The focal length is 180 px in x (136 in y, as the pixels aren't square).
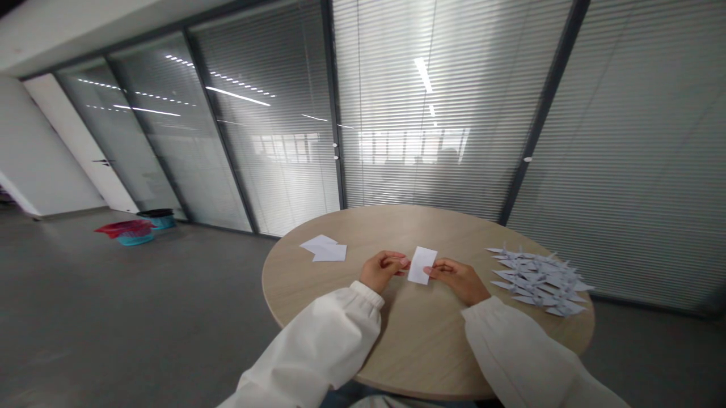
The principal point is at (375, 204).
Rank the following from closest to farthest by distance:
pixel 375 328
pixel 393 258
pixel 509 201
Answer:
pixel 375 328 → pixel 393 258 → pixel 509 201

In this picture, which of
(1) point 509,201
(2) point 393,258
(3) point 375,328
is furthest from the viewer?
(1) point 509,201

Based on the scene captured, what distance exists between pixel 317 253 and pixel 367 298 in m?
0.286

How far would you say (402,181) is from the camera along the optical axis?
2.808 meters

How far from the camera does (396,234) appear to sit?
0.658m

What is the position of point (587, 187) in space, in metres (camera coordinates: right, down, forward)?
(1.094, -0.120, 0.937)

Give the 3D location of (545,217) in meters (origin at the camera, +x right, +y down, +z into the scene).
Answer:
(0.958, 0.092, 1.022)

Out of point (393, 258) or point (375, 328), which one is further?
point (393, 258)

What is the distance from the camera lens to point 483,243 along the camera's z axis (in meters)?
0.582

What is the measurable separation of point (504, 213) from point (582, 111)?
720 millimetres

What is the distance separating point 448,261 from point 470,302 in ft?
0.293

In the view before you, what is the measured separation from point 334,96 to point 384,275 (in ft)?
4.418

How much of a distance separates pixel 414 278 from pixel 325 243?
12.62 inches

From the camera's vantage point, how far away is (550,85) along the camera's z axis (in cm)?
78.8

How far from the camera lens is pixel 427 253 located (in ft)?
1.173

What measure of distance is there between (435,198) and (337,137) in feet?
4.547

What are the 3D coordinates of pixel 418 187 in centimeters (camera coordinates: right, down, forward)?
(57.1, -31.1, 243.2)

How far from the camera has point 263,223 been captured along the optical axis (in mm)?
2174

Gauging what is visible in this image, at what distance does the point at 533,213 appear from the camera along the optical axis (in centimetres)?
104.2

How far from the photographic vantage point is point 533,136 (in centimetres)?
90.4

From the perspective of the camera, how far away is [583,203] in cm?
95.7
